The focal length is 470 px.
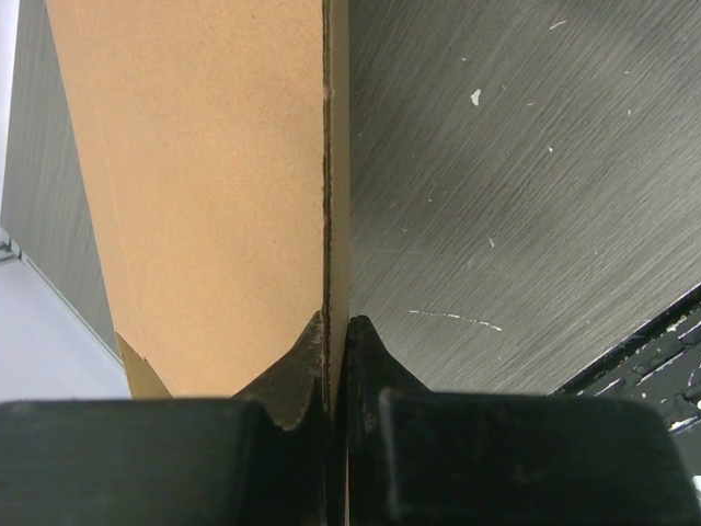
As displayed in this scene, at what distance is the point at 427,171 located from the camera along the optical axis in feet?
1.21

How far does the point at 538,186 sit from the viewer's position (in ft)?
1.10

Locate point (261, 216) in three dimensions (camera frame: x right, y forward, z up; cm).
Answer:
(-3.8, 20.3, 2.0)

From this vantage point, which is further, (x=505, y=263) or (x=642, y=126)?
(x=505, y=263)

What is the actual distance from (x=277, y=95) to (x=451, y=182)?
8.38 inches

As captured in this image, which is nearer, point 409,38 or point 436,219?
point 409,38

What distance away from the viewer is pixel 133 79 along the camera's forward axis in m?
0.23

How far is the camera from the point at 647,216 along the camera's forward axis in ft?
1.01

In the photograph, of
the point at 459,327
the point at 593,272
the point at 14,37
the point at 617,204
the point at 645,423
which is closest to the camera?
the point at 645,423

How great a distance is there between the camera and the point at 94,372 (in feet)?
2.45

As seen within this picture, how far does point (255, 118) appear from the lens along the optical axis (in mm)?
189

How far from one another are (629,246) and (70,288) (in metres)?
0.72

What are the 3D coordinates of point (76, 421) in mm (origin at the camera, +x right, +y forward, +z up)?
(-19, 33, -11)

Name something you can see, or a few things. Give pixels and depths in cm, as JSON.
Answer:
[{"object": "cardboard panel", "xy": [211, 186], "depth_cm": 21.6}]

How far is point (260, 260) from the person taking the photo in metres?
0.21

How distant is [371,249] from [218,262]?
20.7 cm

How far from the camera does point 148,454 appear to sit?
3.1 cm
